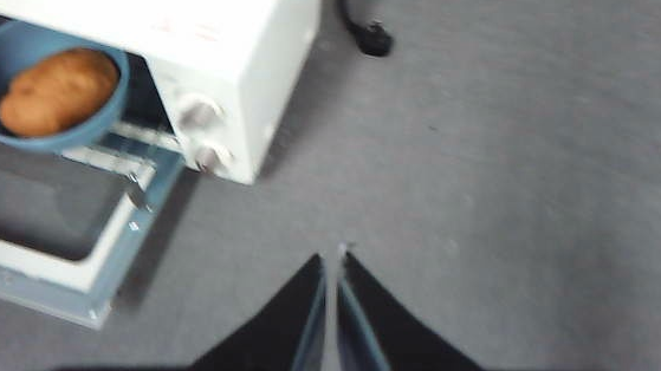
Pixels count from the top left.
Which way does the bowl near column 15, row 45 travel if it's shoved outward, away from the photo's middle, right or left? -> Left
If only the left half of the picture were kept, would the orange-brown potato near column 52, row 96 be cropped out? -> No
